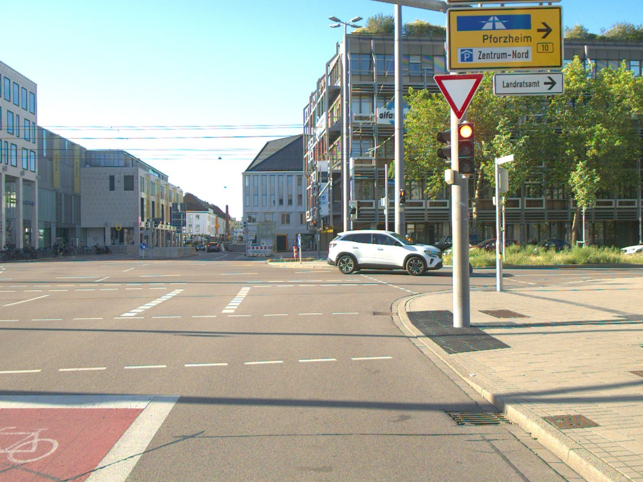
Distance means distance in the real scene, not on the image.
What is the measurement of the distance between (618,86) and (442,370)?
5548 cm

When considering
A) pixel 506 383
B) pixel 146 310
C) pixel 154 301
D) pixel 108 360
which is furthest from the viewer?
pixel 154 301

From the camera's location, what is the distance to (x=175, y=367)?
789 centimetres

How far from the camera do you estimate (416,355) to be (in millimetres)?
8720

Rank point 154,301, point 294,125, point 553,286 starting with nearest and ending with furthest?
point 154,301, point 553,286, point 294,125

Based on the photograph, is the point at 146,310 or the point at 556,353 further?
the point at 146,310

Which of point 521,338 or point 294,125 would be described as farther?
point 294,125

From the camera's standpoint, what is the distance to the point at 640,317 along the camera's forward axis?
1176 centimetres

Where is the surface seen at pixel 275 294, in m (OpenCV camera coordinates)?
(-1.21, 1.36, 17.84)

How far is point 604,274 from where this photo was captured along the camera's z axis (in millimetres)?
25029

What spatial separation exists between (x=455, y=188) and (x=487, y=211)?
3892 millimetres

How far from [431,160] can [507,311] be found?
152ft

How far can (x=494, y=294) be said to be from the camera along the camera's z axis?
17.2 metres

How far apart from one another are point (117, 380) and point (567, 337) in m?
6.21

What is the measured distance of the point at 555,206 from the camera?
69459 millimetres

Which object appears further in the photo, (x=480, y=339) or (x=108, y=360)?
(x=480, y=339)

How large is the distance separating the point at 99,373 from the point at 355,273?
18.8 meters

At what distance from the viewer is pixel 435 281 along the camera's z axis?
22.9 metres

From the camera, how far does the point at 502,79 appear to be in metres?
11.1

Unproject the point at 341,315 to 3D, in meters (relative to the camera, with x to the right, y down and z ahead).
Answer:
(0.39, 1.38, 12.98)

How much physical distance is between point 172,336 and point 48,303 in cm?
673

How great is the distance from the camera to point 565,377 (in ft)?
23.5

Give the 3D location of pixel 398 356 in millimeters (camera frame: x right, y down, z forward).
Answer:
(994, 1415, 8662)
